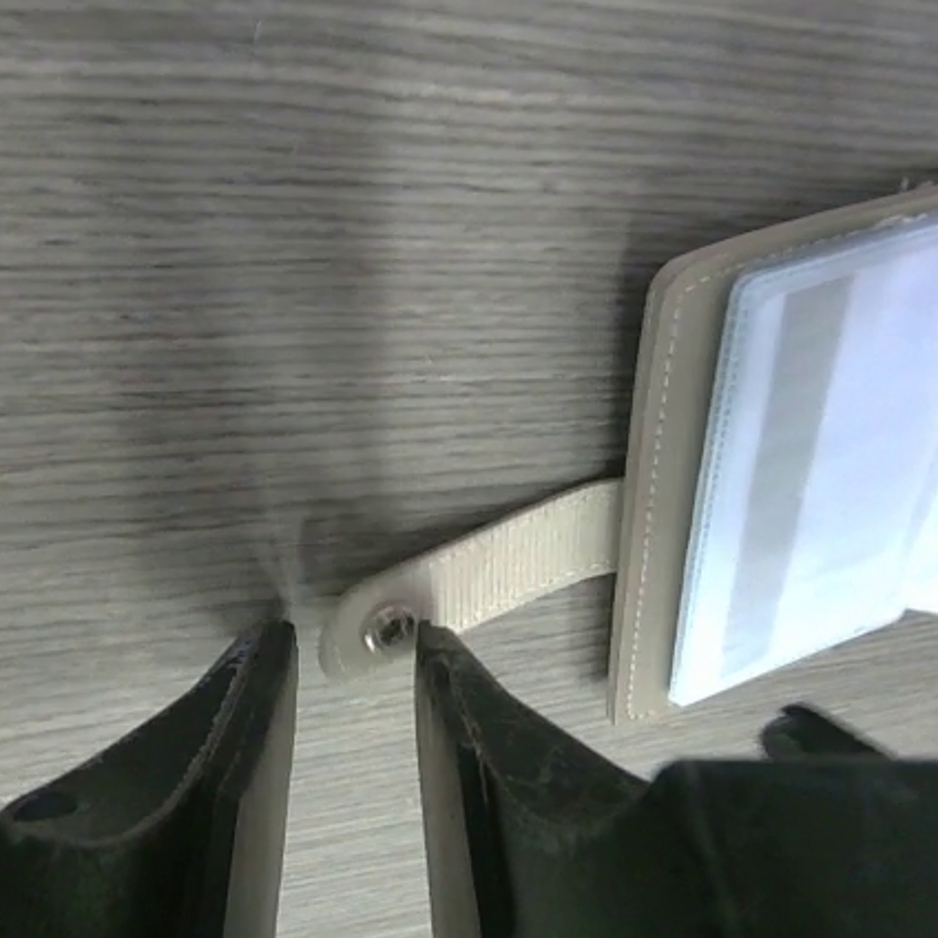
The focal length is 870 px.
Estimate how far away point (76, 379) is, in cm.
11.5
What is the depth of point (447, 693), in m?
0.108
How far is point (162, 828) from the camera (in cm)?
6.1
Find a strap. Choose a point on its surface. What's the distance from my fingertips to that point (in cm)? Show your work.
Where the fingertips would meet: at (349, 642), depth ≈ 14.9 cm
Strap: at (556, 543), depth ≈ 15.6 cm
Forward = object depth - fingertip depth = 15.6 - 14.9 = 0.7 cm
Right of the fingertips ≈ 3.7 cm
Down from the fingertips ≈ -1.7 cm
Distance = sqrt(forward^2 + right^2 + down^2) = sqrt(0.7^2 + 3.7^2 + (-1.7)^2) = 4.1 cm
